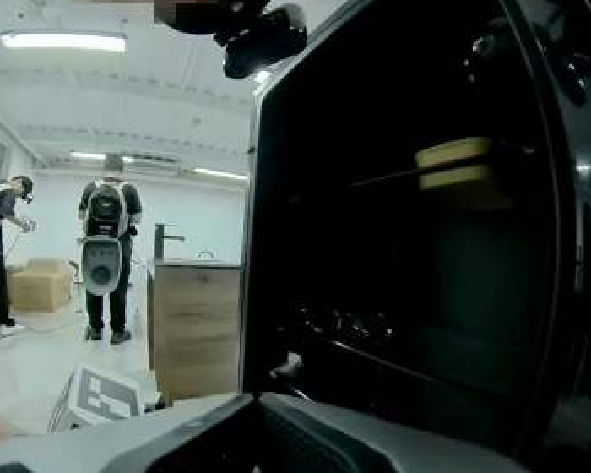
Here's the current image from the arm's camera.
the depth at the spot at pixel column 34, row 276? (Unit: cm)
261.6 centimeters

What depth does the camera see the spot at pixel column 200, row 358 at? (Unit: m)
0.923 meters

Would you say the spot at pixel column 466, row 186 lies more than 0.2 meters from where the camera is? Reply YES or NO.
YES

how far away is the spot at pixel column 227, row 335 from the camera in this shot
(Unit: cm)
100.1 centimeters

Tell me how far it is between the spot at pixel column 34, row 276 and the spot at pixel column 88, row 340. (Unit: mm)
2037 millimeters

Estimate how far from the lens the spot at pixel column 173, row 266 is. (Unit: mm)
900 millimeters

